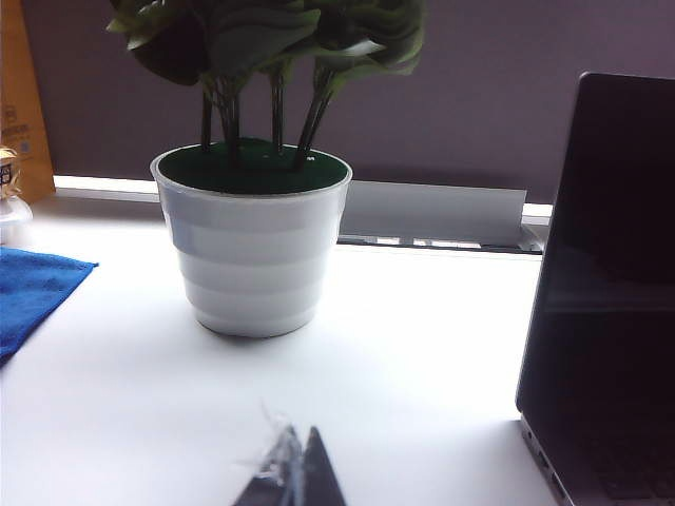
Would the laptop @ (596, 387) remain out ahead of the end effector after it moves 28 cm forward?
No
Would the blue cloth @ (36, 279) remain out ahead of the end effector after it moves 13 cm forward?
Yes
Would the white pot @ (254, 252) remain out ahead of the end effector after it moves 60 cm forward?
No
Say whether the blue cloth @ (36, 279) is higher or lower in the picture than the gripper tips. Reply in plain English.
In the picture, the blue cloth @ (36, 279) appears higher than the gripper tips.
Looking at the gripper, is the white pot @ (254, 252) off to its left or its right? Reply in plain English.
With the gripper as reference, the white pot @ (254, 252) sits to the left.
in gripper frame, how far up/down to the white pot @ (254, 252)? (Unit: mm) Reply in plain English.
The TCP, moving up or down in the gripper's own frame to center on the white pot @ (254, 252), needs to go 91 mm down.
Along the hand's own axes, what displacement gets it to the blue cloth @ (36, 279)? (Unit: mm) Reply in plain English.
In the tool frame, the offset from the fingertips to the blue cloth @ (36, 279) is 282 mm to the left, 158 mm down and 312 mm forward.
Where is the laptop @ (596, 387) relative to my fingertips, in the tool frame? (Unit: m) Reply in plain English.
Measured from the fingertips in the gripper frame, the laptop @ (596, 387) lies 0.170 m to the right, 0.148 m down and 0.168 m forward.
